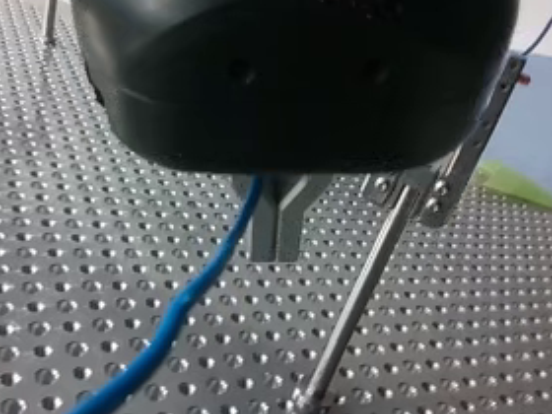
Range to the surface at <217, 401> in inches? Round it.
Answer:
About 10 in.
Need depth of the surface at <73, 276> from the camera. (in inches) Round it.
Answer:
About 12 in.
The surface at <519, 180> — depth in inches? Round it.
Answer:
About 25 in.
